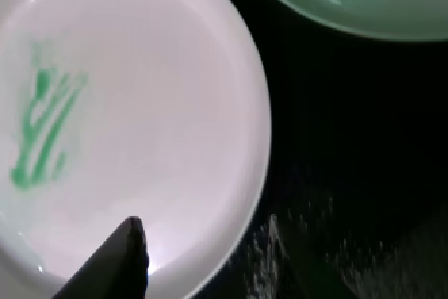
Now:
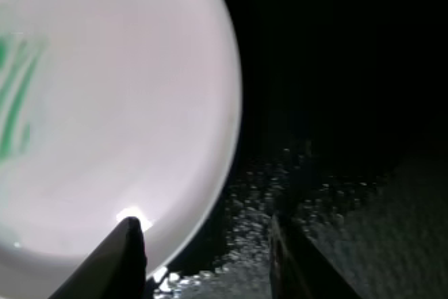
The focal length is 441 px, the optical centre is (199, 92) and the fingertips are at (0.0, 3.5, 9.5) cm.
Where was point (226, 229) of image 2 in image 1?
[246, 274]
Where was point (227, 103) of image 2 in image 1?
[256, 153]
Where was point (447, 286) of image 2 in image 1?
out of view
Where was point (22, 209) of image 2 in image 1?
[47, 233]
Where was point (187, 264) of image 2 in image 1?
out of view
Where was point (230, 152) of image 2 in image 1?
[256, 198]
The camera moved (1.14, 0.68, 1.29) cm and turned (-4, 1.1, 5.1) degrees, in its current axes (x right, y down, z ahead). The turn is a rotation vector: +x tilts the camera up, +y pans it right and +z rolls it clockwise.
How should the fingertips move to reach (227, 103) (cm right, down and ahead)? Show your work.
Same point in image 1: (256, 153)
Lens distortion: small
Without the rotation = (256, 153) rotated by (4, -1.1, -5.1) degrees = (251, 117)
Disparity in x = 251 - 227 = 24 px
Pixels from centre = 251 - 199 = 52 px
Depth = (focal length * move right - pixels from centre * move ahead) / disparity = (441 * 1.14 - 52 * 1.29) / 24 = (502.74 - 67.08) / 24 = 435.66 / 24 = 18.2 cm
Right of the camera = (x - centre x) * depth / focal length = (227 - 199) * 18.2 / 441 = 1.2 cm
Down from the camera = (y - centre y) * depth / focal length = (103 - 92) * 18.2 / 441 = 0.5 cm
From the fingertips = (right, down, depth) - fingertips = (1.2, 0.5, 18.2) - (0.0, 3.5, 9.5) = (1.2, -3.0, 8.7) cm
Between the fingers? no
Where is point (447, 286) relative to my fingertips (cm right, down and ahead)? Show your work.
Same point in image 1: out of view, so can't triangulate
Depth ~ 16.2 cm
Right of the camera = (x - centre x) * depth / focal length = (447 - 199) * 16.2 / 441 = 9.1 cm
Down from the camera = (y - centre y) * depth / focal length = (286 - 92) * 16.2 / 441 = 7.1 cm
From the fingertips = (right, down, depth) - fingertips = (9.1, 7.1, 16.2) - (0.0, 3.5, 9.5) = (9.1, 3.6, 6.7) cm
Between the fingers? no
